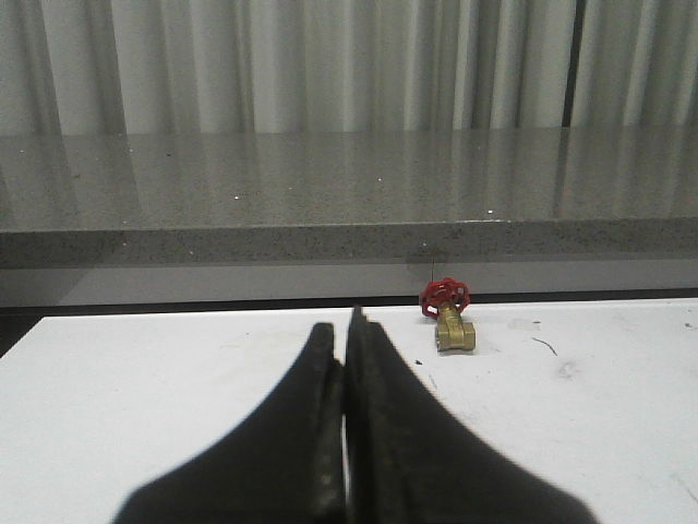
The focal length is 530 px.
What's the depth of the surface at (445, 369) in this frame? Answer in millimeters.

470 millimeters

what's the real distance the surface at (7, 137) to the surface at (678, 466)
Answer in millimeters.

1225 millimeters

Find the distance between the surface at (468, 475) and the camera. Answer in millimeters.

64 millimeters

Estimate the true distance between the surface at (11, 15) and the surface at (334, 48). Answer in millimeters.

623 millimeters

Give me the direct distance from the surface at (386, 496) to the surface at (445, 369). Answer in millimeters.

422 millimeters

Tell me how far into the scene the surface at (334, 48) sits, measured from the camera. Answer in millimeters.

1114 millimeters

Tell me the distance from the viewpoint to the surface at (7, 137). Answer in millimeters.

1093 millimeters

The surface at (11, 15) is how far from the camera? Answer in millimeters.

1031 millimeters

